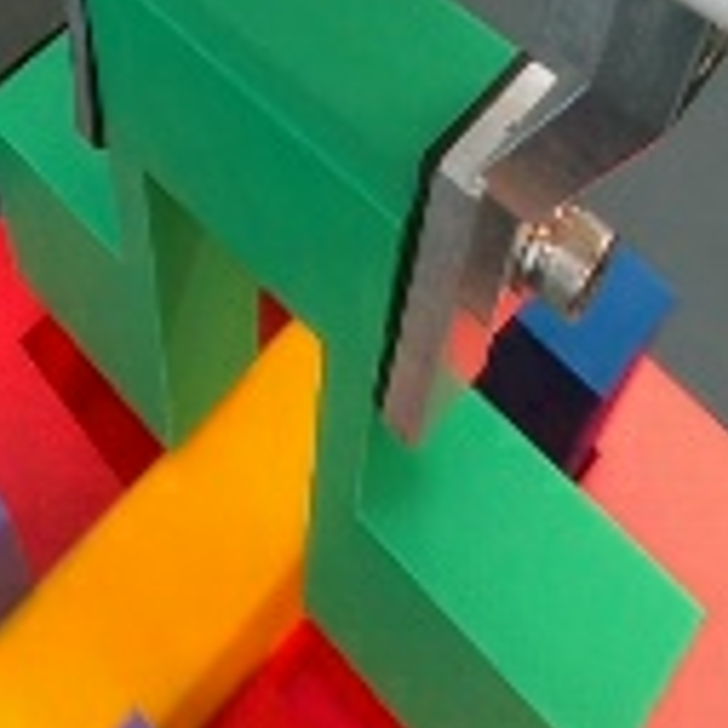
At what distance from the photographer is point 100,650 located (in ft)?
0.623

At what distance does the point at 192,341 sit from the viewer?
200mm

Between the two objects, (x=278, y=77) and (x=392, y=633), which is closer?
(x=278, y=77)

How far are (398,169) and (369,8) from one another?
0.026 meters

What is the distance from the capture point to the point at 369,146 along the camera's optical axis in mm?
124

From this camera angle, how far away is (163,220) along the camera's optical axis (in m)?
0.172

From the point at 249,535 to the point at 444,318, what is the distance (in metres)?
0.097

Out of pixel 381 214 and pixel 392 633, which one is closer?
pixel 381 214

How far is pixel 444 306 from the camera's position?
4.78 inches

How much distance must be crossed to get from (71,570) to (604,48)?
0.481 feet

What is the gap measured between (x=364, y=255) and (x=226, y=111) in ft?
0.089

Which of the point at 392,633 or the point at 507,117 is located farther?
the point at 392,633

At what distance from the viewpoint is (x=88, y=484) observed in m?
0.235

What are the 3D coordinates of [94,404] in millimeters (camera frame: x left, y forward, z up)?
(92, 299, -10)

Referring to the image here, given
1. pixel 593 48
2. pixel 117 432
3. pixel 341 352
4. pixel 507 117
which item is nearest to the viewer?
pixel 593 48

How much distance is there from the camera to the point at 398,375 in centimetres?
13.5

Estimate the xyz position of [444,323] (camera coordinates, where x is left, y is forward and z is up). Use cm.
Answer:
(-1.0, 12.3, 0.4)

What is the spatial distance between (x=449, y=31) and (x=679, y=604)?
8.4 centimetres

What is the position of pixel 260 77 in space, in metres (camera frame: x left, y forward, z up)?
(0.015, 0.129, 0.031)

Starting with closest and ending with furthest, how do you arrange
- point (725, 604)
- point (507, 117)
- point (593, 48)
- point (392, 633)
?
point (593, 48)
point (507, 117)
point (392, 633)
point (725, 604)

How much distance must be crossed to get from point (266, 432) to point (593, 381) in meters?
0.074

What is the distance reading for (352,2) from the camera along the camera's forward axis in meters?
0.138

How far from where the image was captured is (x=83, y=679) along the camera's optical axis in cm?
18.7
